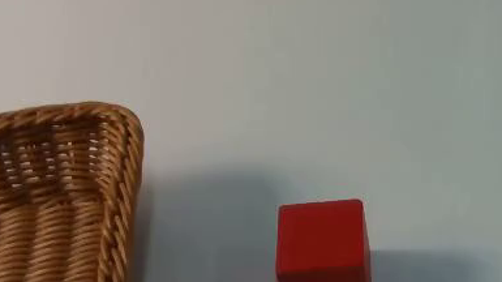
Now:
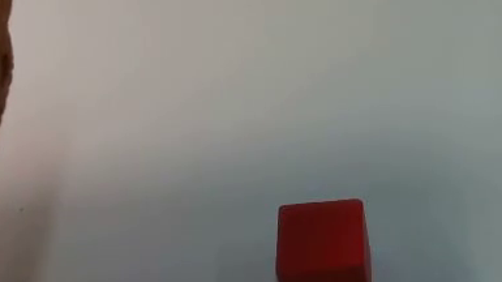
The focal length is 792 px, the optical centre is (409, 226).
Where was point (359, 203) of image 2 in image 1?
[359, 203]
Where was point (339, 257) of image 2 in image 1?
[339, 257]
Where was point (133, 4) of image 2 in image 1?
[133, 5]
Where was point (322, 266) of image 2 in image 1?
[322, 267]
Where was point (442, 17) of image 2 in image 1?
[442, 18]
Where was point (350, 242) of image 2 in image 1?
[349, 242]
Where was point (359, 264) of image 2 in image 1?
[358, 264]
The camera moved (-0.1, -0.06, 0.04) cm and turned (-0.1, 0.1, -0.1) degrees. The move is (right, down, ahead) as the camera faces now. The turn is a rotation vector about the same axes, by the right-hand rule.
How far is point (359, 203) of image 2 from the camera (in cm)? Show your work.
Match in image 1: (359, 203)
Lens distortion: small
Corrected for the turn = (359, 203) rotated by (0.1, -0.1, 0.1) degrees = (358, 202)
Disparity in x = 358 - 359 = -1 px, too small to triangulate
Depth ≈ 45.8 cm
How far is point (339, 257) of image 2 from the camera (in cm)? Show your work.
Match in image 1: (339, 257)
Lens distortion: small
Corrected for the turn = (339, 257) rotated by (0.1, -0.1, 0.1) degrees = (338, 255)
Disparity in y = 255 - 257 = -2 px, too small to triangulate
Depth ≈ 43.3 cm
